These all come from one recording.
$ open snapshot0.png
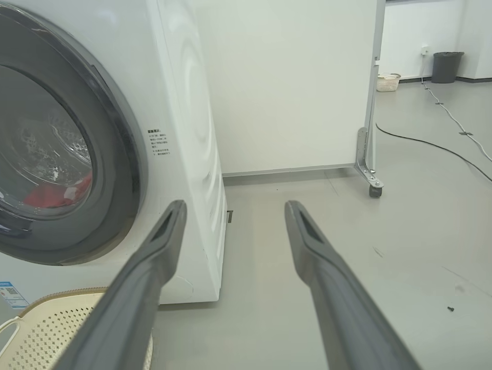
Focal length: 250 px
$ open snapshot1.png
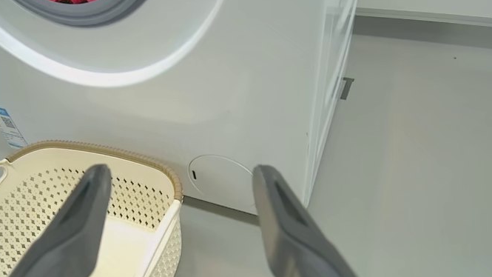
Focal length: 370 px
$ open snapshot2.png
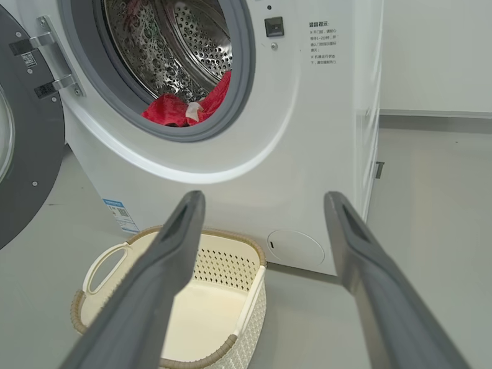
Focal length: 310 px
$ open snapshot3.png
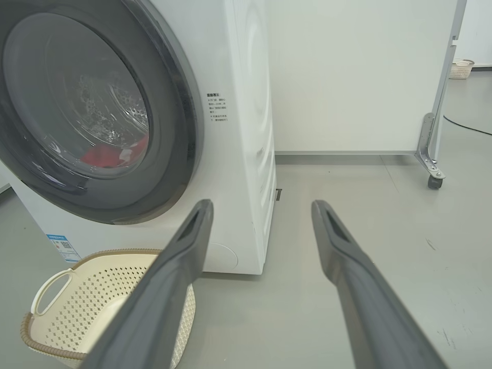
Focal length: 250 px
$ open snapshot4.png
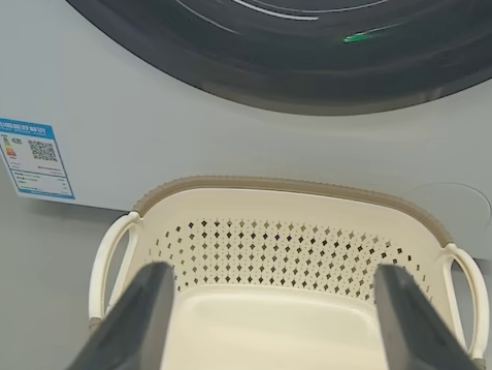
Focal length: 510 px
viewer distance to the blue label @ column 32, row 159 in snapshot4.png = 56.6 centimeters
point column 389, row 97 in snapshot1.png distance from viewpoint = 82.1 centimeters
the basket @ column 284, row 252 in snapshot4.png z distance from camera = 52.7 centimeters
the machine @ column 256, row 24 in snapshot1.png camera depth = 35.7 centimeters
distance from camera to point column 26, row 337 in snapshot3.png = 39.3 centimeters
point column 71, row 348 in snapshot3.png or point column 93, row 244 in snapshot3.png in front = point column 71, row 348 in snapshot3.png
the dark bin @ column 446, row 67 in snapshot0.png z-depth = 257.9 centimeters
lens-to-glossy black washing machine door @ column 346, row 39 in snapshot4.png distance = 37.0 centimeters
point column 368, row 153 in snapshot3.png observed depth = 103.1 centimeters
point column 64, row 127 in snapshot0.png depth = 44.8 centimeters
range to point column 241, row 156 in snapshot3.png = 45.0 centimeters
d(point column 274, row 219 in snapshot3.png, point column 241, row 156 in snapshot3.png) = 44.3 centimeters
